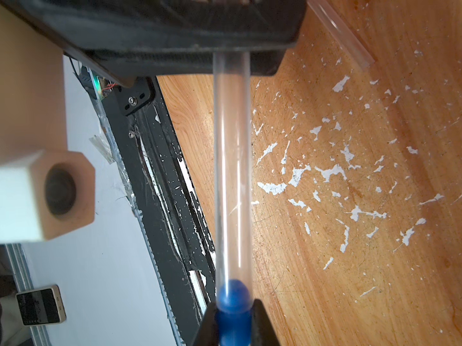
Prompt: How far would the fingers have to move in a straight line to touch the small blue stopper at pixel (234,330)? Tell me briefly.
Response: My estimate: 1.5 cm.

